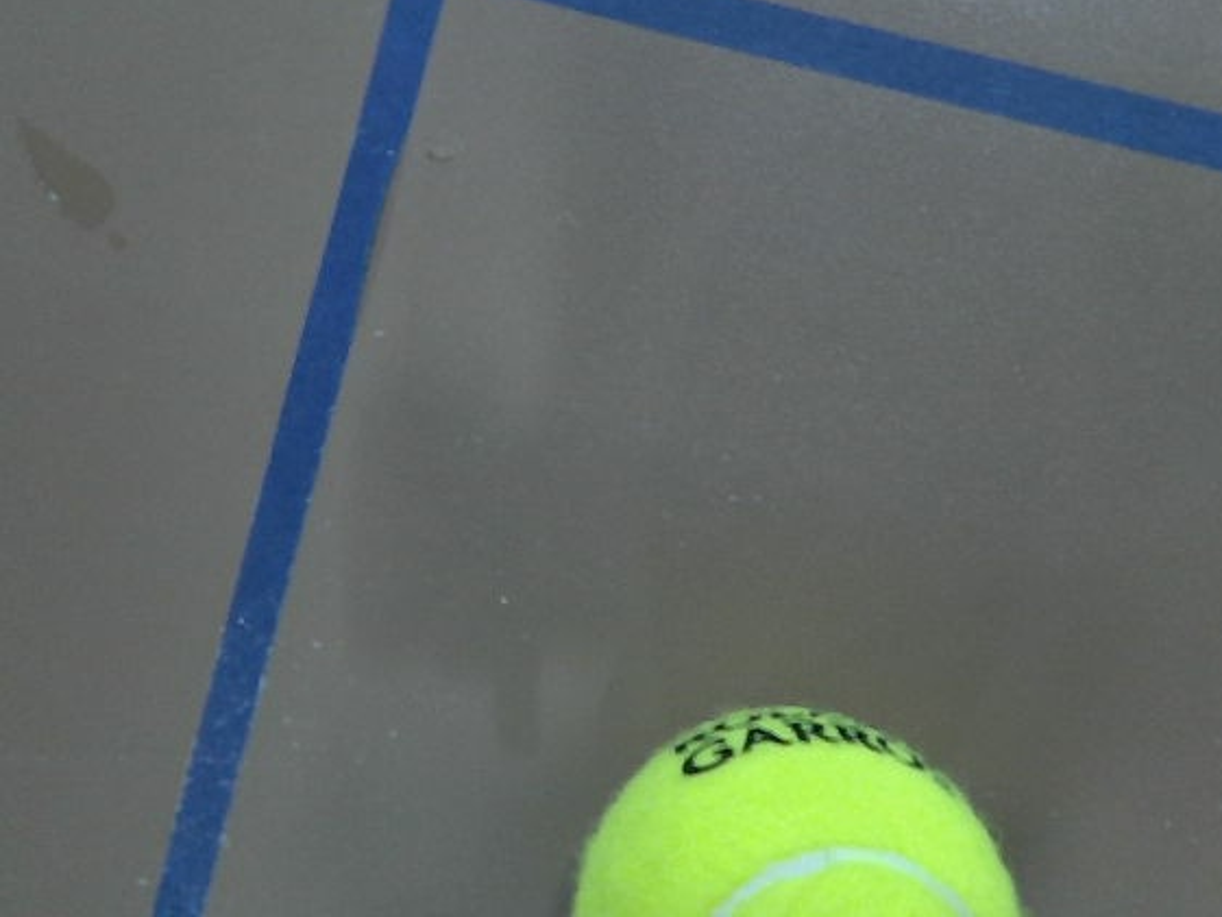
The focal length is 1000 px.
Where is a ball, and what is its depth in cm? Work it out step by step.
Location: (776, 809)
Edge pixels: (608, 811), (972, 811)
Span in the image = 972 - 608 = 364 px
Actual span ≈ 5.6 cm
Distance = focal length × actual span / span in the image = 1000 × 5.6 / 364 = 15.4 cm
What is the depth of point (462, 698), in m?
0.195
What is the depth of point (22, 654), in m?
0.200
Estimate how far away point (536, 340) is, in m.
0.192
